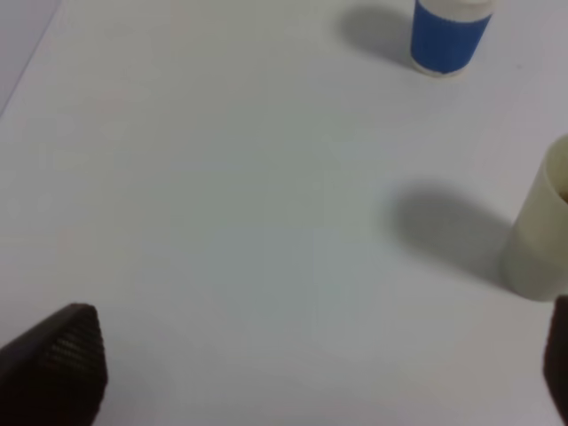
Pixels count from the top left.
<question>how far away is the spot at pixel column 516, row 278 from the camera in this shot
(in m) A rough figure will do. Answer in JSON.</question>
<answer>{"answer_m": 0.35}</answer>
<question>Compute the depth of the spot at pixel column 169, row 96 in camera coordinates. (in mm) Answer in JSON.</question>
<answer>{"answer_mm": 481}</answer>
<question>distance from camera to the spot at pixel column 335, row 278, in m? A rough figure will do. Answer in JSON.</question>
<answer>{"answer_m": 0.36}</answer>
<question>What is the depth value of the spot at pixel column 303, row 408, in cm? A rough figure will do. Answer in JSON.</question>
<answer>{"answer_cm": 31}</answer>
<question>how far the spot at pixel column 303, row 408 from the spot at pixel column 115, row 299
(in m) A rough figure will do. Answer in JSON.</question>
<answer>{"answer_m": 0.14}</answer>
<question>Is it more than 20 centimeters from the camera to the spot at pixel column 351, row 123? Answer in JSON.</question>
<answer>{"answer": true}</answer>
